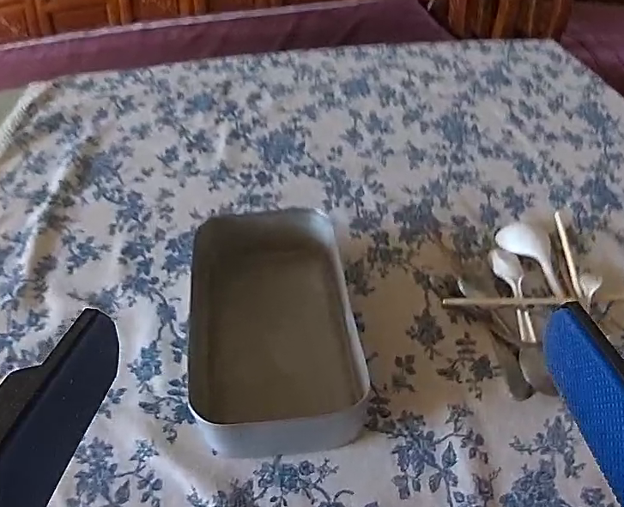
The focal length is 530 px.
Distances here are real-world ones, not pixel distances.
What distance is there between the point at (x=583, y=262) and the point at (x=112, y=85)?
Roughly 73.2 centimeters.
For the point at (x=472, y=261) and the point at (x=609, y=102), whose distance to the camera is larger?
The point at (x=609, y=102).
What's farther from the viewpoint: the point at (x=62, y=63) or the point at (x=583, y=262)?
The point at (x=62, y=63).
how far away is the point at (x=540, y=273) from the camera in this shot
Roughly 47.6 centimeters.
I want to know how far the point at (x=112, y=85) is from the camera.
Roughly 79.1 centimeters.
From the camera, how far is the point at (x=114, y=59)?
Roughly 116.0 centimeters.
